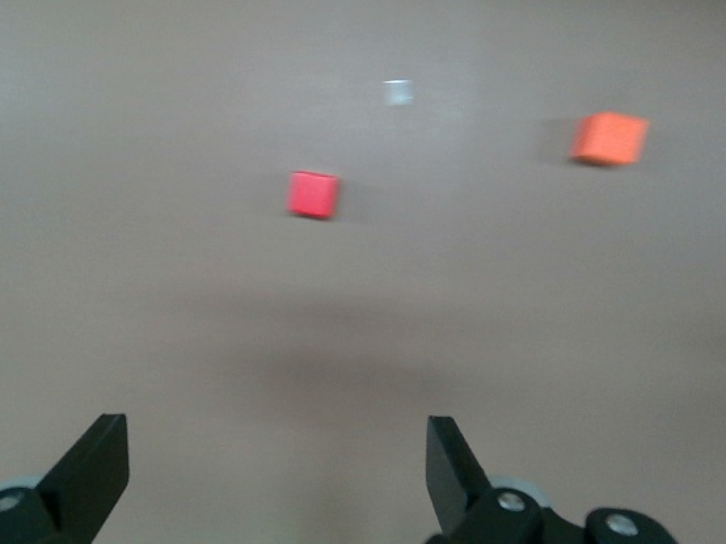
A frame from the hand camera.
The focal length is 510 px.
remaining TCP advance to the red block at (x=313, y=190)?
441 mm
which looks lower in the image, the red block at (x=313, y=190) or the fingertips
the fingertips
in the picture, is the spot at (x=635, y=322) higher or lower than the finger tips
higher
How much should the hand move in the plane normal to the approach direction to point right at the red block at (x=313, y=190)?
13 mm to the right, 76 mm up
